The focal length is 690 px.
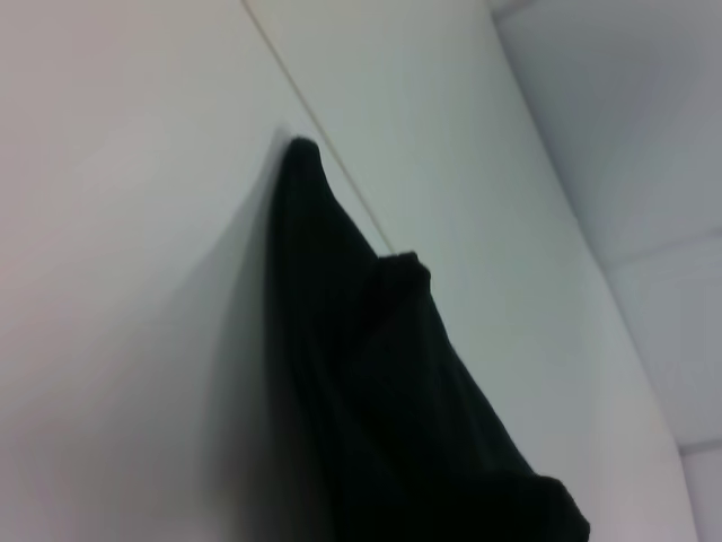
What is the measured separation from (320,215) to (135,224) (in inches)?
3.68

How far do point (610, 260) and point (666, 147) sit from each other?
18.0 cm

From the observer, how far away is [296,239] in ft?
0.83

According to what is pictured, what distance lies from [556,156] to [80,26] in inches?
30.74

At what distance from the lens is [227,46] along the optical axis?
0.26 metres

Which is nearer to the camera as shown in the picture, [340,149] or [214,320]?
[214,320]

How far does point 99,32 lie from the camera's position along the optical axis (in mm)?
201

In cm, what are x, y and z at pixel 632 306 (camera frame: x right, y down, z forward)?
(40.9, 4.5, 101.6)

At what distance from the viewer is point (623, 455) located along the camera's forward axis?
71.6cm

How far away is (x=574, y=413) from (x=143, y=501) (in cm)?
48.7

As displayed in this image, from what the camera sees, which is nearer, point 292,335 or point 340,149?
point 292,335

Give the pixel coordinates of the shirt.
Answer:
[395,385]

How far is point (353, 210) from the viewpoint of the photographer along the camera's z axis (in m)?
0.32

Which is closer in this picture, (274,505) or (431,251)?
(274,505)

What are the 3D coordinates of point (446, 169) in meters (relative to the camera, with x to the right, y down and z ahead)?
(0.064, -0.073, 0.471)

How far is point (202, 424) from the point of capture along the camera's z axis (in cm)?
18.9

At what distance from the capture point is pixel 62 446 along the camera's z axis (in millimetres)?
149

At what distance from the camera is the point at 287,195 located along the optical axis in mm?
261
